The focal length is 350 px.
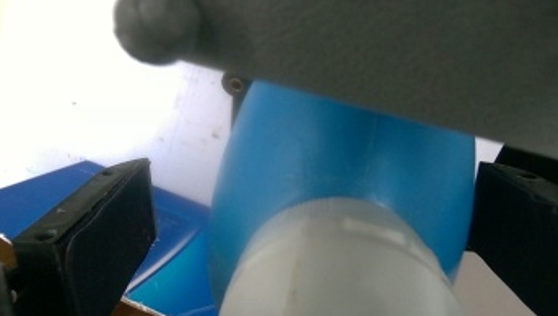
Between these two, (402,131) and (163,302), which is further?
(163,302)

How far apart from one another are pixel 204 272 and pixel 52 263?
0.732 ft

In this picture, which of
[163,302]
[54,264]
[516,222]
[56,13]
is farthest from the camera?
[56,13]

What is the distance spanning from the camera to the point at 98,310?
0.239ft

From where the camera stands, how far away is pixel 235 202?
0.278 ft

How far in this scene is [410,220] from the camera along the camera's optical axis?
74 mm

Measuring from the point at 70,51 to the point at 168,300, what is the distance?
27.8 centimetres

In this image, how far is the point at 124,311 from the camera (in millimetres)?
327

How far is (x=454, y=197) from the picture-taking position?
0.080m

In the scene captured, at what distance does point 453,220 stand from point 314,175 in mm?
33

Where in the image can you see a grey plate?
(383, 28)

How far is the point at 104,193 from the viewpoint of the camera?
0.256ft

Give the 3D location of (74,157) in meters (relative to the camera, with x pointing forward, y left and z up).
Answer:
(0.385, 0.228, 0.001)

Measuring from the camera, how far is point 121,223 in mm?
81

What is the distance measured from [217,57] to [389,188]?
44mm

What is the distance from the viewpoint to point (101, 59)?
354 millimetres

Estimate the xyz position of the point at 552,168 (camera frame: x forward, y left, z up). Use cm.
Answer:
(34.0, -26.1, -1.0)

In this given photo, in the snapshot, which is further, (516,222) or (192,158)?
(192,158)
